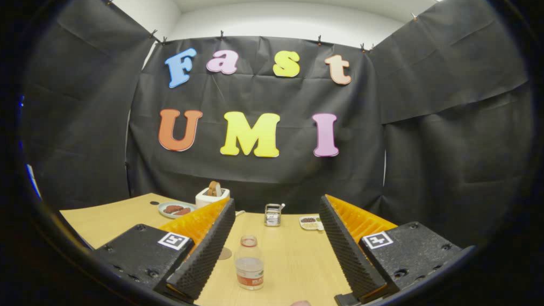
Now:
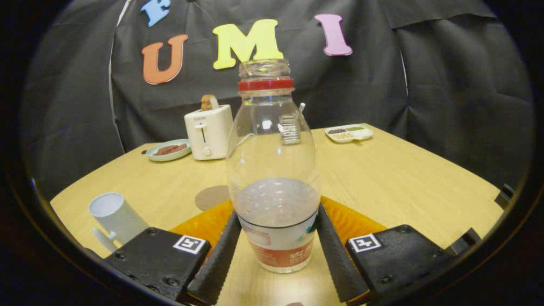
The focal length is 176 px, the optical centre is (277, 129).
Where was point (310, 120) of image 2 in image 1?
[290, 209]
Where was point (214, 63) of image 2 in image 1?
[221, 148]
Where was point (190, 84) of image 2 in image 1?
[198, 159]
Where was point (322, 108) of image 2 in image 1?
[302, 200]
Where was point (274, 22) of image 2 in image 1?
[277, 118]
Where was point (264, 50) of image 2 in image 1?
[264, 145]
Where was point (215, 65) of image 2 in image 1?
[221, 150]
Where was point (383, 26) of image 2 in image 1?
[374, 121]
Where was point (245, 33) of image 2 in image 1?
[251, 125]
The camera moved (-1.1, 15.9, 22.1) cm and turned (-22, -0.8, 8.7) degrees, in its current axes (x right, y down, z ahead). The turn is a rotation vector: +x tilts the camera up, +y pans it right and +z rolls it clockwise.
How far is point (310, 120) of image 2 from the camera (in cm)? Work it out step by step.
In image 1: (290, 209)
Lens distortion: too large to triangulate
Depth: about 83.0 cm
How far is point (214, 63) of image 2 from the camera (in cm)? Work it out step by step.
In image 1: (221, 148)
Lens distortion: too large to triangulate
Depth: about 78.5 cm
